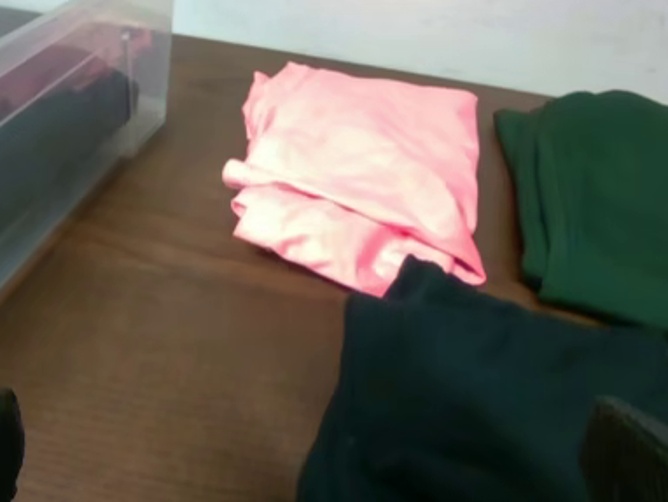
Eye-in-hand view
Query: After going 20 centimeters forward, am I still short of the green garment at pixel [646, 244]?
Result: yes
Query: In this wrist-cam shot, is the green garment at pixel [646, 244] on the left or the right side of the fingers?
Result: right
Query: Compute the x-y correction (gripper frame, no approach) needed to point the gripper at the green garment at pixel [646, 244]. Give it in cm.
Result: 20.6 centimeters right, 7.7 centimeters down
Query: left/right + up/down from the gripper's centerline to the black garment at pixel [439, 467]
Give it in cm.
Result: 5.4 centimeters right, 10.6 centimeters down
